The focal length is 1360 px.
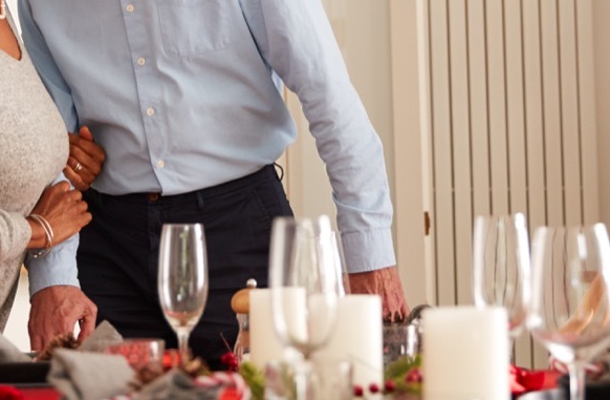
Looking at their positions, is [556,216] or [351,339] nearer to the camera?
[351,339]

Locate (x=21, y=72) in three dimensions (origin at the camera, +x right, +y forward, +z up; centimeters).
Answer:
(-48, 231, 22)

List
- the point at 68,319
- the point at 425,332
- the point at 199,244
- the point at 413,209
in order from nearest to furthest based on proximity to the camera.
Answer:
the point at 425,332, the point at 199,244, the point at 68,319, the point at 413,209

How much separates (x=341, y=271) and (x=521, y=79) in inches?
133

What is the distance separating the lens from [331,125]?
2563mm

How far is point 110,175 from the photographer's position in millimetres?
2554

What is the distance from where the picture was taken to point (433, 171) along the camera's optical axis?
15.1 feet

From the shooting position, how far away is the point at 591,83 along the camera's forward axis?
4754 millimetres

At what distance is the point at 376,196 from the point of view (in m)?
2.59

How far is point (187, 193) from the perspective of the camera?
251 cm

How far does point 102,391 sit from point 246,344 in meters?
0.54

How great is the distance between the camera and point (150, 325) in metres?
2.53

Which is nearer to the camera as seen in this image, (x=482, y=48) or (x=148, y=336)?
(x=148, y=336)

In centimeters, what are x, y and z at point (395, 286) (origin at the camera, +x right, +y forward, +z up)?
(17, 256, -16)

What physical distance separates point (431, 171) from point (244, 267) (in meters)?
2.20

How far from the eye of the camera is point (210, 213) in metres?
2.50

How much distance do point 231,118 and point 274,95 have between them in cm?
10

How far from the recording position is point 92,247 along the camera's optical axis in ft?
8.41

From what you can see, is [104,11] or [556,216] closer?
[104,11]

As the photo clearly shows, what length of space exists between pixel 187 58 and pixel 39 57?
0.33m

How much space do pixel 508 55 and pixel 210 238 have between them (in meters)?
2.43

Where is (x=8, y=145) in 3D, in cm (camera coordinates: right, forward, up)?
(-48, 223, 9)

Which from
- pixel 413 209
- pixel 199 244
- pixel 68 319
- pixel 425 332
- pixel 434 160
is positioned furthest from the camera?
pixel 434 160
